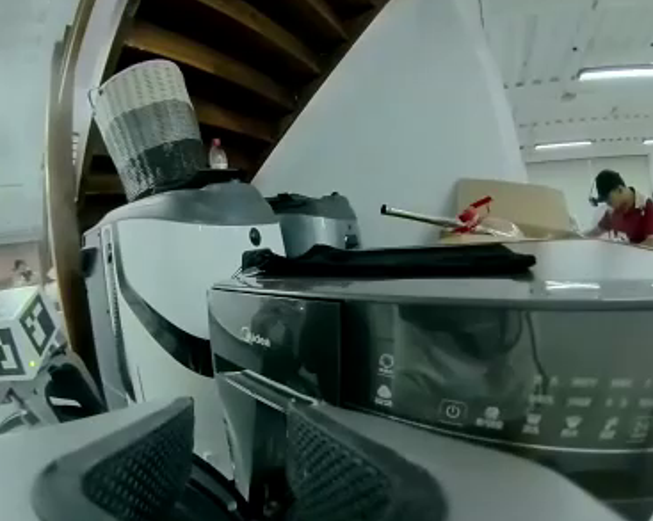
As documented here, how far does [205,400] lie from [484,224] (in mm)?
1015

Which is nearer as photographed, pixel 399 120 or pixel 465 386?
pixel 465 386

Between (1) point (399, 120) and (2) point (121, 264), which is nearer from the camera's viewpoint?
(2) point (121, 264)

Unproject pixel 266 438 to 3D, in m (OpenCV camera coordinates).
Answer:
(-0.062, 0.219, 0.288)

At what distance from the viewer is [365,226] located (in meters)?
1.74

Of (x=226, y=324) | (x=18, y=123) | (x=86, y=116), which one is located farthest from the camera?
(x=18, y=123)

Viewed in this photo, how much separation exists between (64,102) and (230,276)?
147.1 centimetres

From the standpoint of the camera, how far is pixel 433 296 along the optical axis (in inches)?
7.53

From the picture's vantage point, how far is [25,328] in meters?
0.14

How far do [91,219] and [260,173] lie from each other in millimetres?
1239

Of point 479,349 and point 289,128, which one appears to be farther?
point 289,128

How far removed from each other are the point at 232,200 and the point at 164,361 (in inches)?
18.57

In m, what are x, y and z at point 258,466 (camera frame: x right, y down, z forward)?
(-0.074, 0.281, 0.304)

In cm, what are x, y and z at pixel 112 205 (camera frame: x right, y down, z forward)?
(-125.4, -35.3, 125.7)

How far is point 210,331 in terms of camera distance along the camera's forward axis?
0.33m

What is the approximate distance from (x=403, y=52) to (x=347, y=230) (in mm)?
1135

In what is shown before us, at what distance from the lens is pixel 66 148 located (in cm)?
92.8

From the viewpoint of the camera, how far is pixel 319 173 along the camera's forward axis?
5.863ft

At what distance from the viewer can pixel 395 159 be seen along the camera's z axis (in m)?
1.59

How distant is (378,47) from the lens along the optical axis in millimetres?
1452

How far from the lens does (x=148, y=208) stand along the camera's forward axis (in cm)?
56.4

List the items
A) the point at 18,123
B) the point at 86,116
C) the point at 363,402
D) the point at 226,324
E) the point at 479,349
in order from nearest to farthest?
the point at 479,349
the point at 363,402
the point at 226,324
the point at 86,116
the point at 18,123

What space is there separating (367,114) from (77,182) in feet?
5.65
